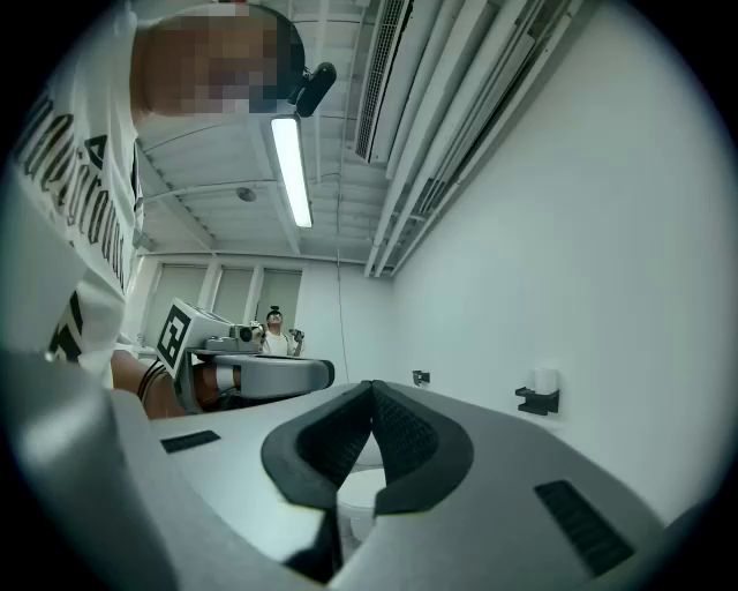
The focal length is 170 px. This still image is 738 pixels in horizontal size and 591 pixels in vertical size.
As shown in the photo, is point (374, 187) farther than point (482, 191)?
Yes

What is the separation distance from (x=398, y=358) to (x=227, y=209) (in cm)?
344.1

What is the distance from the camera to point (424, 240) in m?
2.002

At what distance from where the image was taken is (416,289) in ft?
7.046

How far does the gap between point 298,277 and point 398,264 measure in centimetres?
186.4

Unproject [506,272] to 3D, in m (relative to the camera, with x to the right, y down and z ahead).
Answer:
(0.779, -0.131, 0.849)

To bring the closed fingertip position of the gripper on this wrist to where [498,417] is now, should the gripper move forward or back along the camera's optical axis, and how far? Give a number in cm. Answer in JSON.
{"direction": "back", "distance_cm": 5.0}

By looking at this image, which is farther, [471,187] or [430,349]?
[430,349]

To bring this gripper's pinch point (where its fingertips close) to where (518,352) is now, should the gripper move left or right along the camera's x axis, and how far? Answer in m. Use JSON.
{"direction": "right", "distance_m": 0.764}

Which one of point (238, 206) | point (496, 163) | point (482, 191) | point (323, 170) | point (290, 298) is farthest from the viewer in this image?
point (290, 298)

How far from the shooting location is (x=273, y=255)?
303.1cm

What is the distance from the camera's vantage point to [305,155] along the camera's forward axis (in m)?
1.379

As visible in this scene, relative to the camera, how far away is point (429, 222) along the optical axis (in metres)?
1.704

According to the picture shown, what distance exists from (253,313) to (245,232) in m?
1.424

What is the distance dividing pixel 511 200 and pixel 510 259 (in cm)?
36.0

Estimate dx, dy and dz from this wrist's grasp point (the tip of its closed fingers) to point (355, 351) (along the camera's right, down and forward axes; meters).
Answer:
(-0.239, 0.843, 2.614)

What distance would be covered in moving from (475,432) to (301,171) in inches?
68.72

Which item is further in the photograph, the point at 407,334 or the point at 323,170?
the point at 407,334

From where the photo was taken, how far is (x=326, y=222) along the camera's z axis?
7.835 feet

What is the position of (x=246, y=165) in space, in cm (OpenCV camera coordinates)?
(-135.0, -140.8, 137.8)

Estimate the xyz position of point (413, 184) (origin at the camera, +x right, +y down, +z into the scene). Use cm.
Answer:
(36.6, -96.5, 133.4)

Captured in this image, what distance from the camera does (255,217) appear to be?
2212mm

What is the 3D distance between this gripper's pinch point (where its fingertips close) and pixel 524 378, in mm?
998

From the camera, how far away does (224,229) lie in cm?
240.8

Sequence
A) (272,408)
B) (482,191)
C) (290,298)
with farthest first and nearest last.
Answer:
1. (290,298)
2. (482,191)
3. (272,408)

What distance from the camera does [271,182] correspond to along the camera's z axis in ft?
4.687

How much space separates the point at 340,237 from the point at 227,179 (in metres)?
1.784
